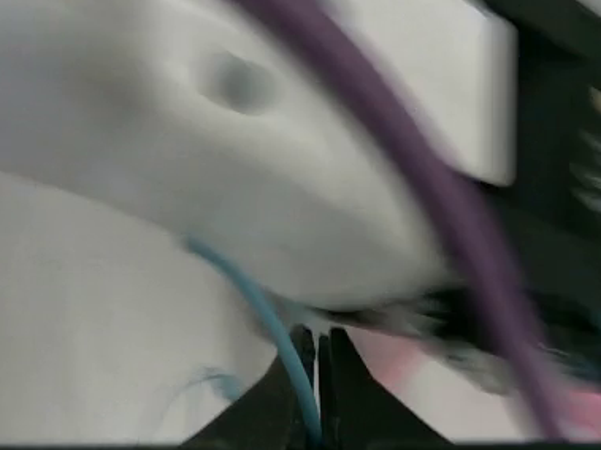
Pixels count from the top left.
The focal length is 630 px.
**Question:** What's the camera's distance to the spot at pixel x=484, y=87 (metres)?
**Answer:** roughly 0.104 m

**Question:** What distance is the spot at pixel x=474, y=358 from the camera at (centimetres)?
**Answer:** roughly 12.5 cm

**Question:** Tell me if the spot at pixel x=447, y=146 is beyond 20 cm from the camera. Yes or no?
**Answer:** no

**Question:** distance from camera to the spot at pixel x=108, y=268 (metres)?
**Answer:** roughly 0.502 m

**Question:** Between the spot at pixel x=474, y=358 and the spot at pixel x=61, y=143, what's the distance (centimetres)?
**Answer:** roughly 8.8 cm

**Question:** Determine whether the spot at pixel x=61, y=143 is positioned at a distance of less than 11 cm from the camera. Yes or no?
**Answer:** yes

